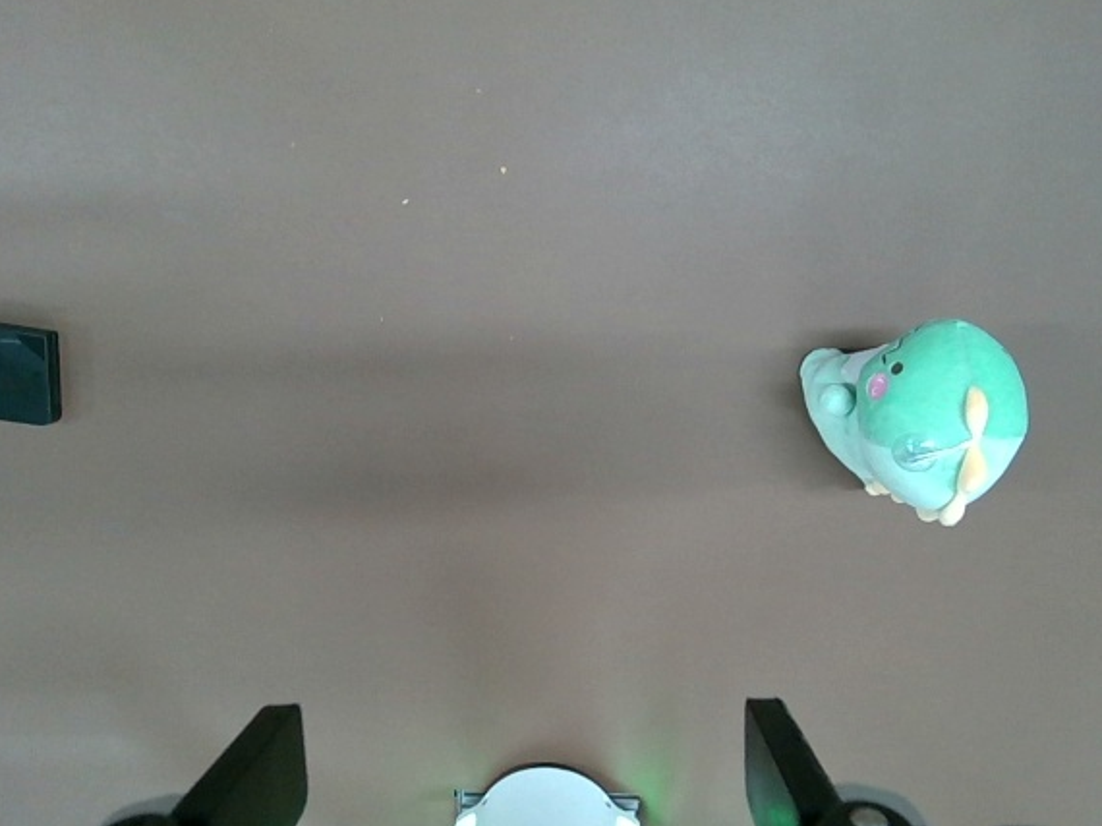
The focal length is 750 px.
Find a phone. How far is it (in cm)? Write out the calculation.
Pixel: (12, 370)
Edge pixels: (10, 324), (10, 420)
Apparent size = 420 − 324 = 96 px
Real size ≈ 8.5 cm
Distance = focal length × real size ÷ apparent size = 750 × 8.5 ÷ 96 = 66.4 cm
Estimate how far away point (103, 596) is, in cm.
71.2
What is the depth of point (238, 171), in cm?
59.7
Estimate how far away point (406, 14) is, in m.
0.561
